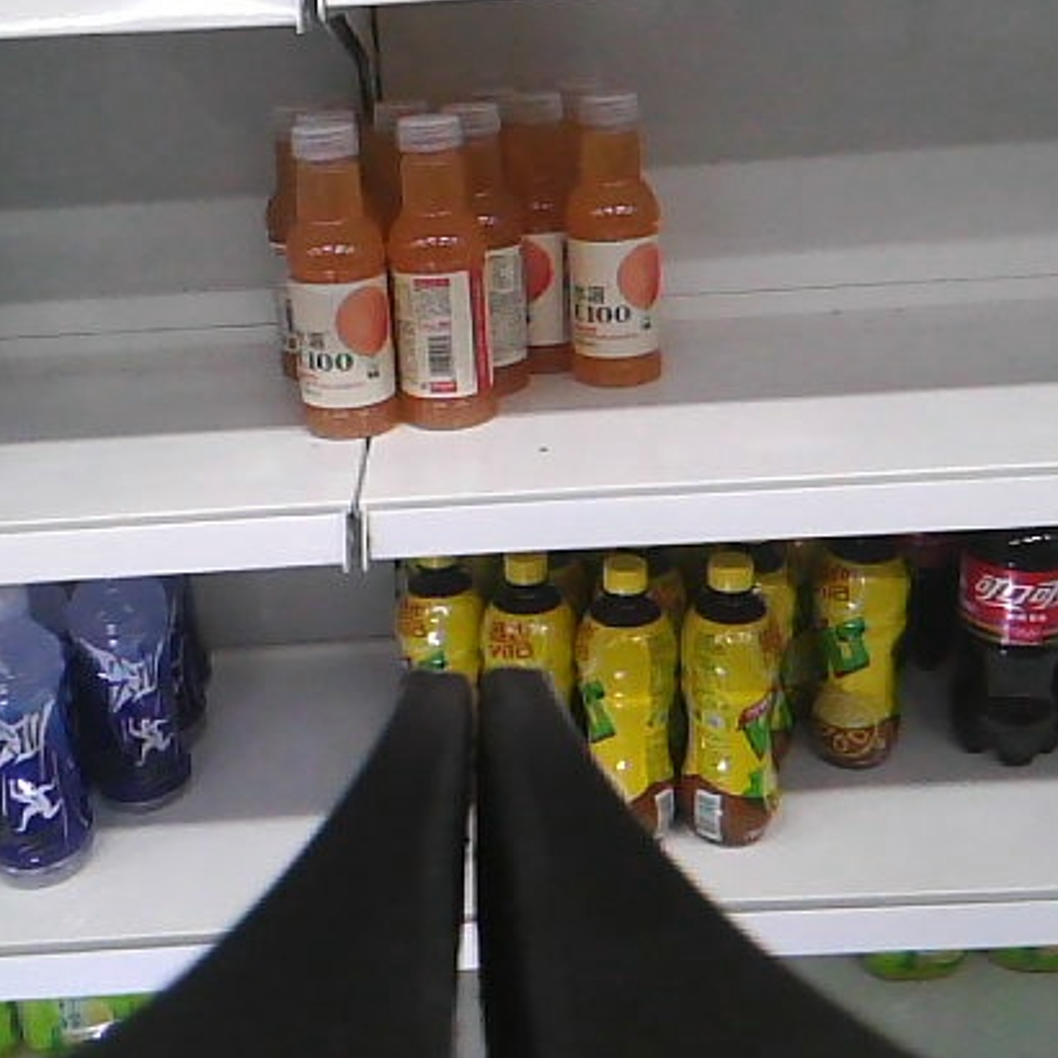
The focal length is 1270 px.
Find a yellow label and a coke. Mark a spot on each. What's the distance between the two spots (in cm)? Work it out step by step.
Yellow label: at (434, 625), depth ~ 89.2 cm
Coke: at (1020, 576), depth ~ 89.4 cm
Difference across the image ~ 41.0 cm
Depth difference = 89.4 - 89.2 = 0.2 cm
Total distance = sqrt(difference across the image**2 + depth difference**2) = sqrt(41.0**2 + 0.2**2) = 41.0 cm
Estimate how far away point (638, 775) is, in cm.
86.7
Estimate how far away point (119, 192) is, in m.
1.011
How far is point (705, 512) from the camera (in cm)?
72.6
